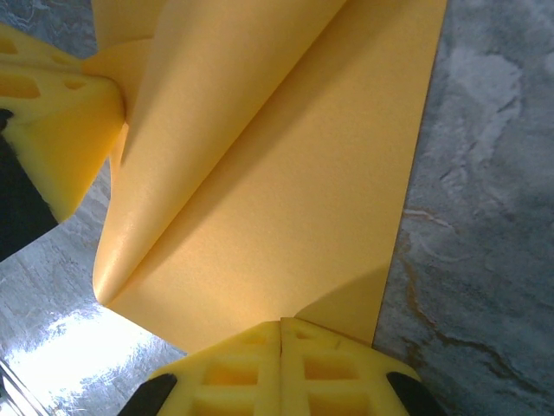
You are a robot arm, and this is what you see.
point (x=389, y=31) or point (x=169, y=219) nearer to camera
=> Going with point (x=389, y=31).
In this picture, how far from the camera is point (x=245, y=178), in millimetres? A rough figure will do.
=> Approximately 85 mm.
Camera distance of point (x=367, y=144), in millimetres? A rough figure will do.
=> Its depth is about 68 mm.
